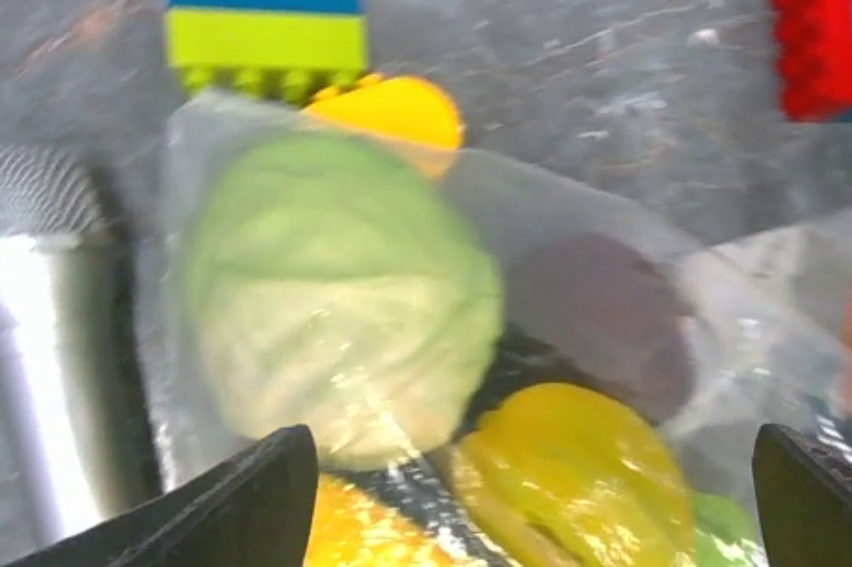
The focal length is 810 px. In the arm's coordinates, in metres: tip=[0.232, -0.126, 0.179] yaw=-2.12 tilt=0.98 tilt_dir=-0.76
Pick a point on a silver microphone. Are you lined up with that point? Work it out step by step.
Silver microphone: pixel (25, 237)
Going straight down, the gripper lands at: (447, 432)
Error right in the image ≈ -0.119 m
Error up in the image ≈ 0.058 m
Image right, in the arm's axes = (cos(yaw), sin(yaw)) = (cos(-2.12), sin(-2.12)) = (-0.522, -0.853)
Image up, in the arm's axes = (-sin(yaw), cos(yaw)) = (0.853, -0.522)
Move = error right × image right + error up × image up = -0.119 × (-0.522, -0.853) + 0.058 × (0.853, -0.522) = (0.112, 0.071) m
Target = tip + move = (0.232, -0.126) + (0.112, 0.071) = (0.344, -0.055) m
Distance to move = √(0.112² + 0.071²) = 0.133 m
Lined up (within 0.02 m)? 0.133 ≥ 0.02, so no
